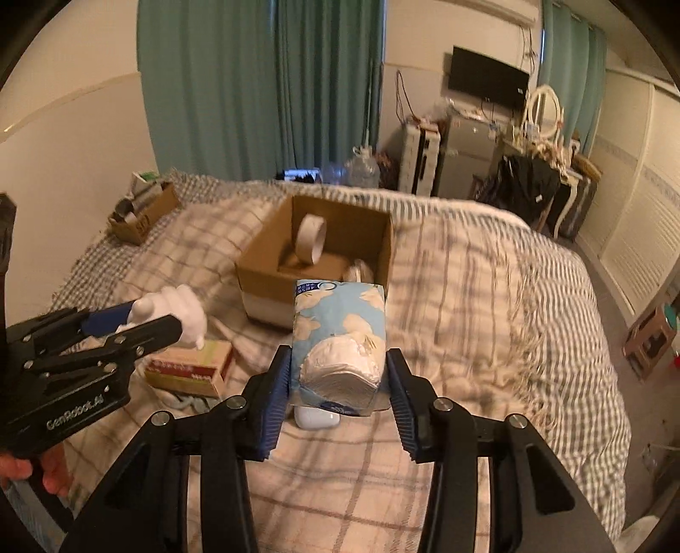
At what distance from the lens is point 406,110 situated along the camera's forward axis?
6.054 feet

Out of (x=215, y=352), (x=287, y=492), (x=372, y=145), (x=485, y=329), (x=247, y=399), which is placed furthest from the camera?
(x=372, y=145)

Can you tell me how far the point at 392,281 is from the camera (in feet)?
1.513

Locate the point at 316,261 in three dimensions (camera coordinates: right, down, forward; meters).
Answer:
(-0.043, -0.043, 0.481)

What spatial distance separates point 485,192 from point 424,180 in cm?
70.2

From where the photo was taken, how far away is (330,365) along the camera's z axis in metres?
0.091

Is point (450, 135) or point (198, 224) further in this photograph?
point (450, 135)

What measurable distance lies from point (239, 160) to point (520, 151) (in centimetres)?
213.6

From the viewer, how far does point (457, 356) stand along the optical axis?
14.01 inches

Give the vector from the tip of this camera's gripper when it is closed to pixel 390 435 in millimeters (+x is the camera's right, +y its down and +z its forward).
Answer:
(50, 115, 101)

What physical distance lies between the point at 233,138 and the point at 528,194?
182.5 cm

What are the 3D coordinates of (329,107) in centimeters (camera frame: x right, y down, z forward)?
(-9.4, -159.7, 196.9)

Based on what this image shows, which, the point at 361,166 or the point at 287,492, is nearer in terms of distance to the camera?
the point at 287,492

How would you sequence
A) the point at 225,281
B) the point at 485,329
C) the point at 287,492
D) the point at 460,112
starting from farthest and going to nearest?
the point at 460,112 → the point at 225,281 → the point at 485,329 → the point at 287,492

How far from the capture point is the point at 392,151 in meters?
2.145

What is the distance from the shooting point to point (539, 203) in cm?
106.3

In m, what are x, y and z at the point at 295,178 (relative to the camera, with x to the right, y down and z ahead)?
(-0.400, -0.960, 2.206)

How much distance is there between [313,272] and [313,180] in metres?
1.908

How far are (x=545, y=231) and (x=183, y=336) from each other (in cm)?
273.6

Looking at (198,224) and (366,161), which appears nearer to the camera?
(198,224)

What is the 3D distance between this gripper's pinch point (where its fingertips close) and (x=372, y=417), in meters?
0.182

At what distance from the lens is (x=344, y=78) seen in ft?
5.760

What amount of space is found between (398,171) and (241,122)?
1.291 metres

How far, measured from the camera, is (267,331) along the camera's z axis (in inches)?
13.76

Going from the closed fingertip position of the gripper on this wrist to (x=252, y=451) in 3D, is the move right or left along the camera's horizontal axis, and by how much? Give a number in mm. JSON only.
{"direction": "left", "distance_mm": 24}

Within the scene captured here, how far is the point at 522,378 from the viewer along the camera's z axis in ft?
1.037

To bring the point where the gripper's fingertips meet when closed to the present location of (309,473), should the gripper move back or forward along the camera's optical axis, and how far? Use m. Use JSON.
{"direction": "forward", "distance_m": 0.052}
